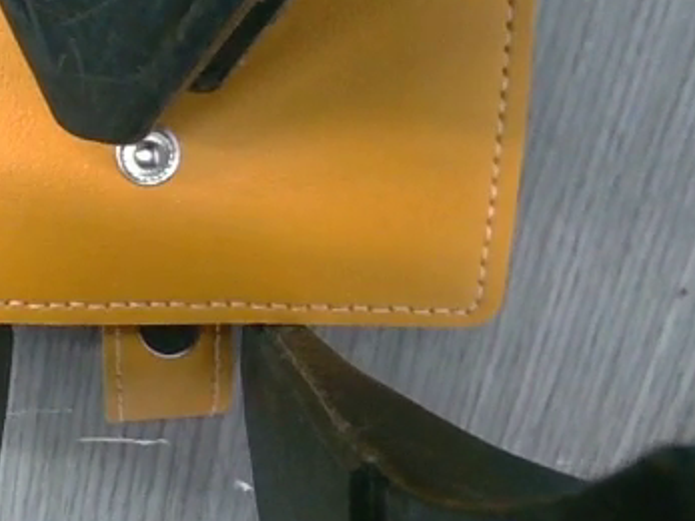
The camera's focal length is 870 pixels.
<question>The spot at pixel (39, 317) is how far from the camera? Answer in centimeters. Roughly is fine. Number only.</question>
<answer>12</answer>
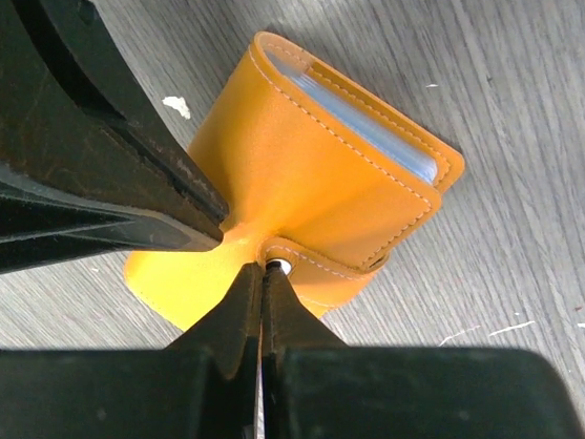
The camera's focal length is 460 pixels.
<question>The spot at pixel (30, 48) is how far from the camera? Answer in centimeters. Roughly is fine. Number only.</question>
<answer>6</answer>
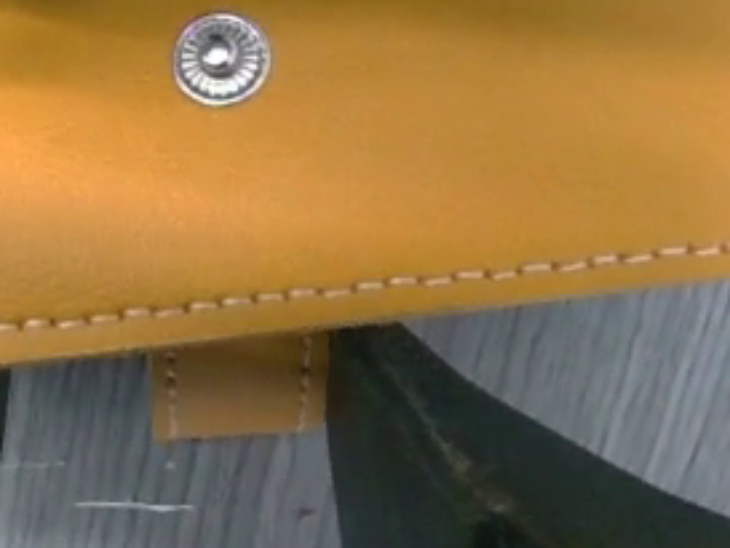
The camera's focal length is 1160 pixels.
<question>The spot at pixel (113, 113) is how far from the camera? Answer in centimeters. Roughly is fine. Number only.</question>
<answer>10</answer>
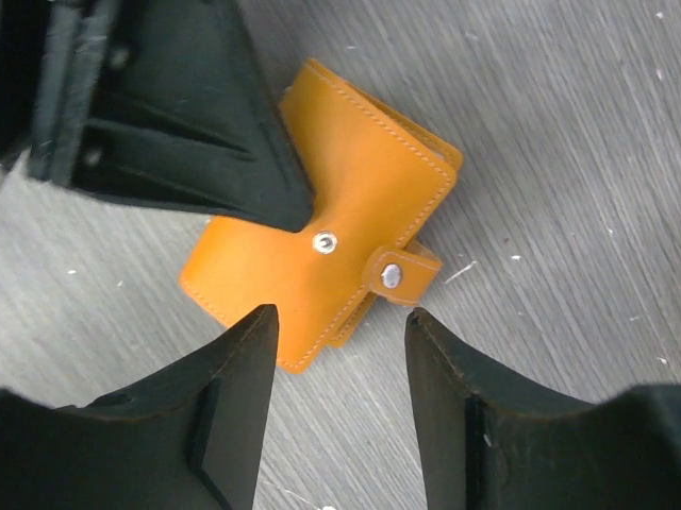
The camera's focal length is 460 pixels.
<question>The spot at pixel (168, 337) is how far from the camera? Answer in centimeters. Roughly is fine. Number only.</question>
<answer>22</answer>
